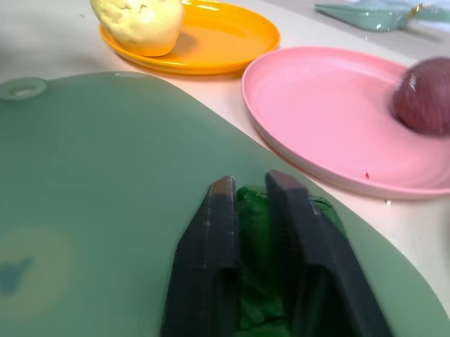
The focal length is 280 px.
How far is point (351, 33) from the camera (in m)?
0.42
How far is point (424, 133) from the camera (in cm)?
22.8
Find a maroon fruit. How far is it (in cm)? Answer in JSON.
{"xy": [420, 102], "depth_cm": 21.3}
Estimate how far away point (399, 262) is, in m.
0.14
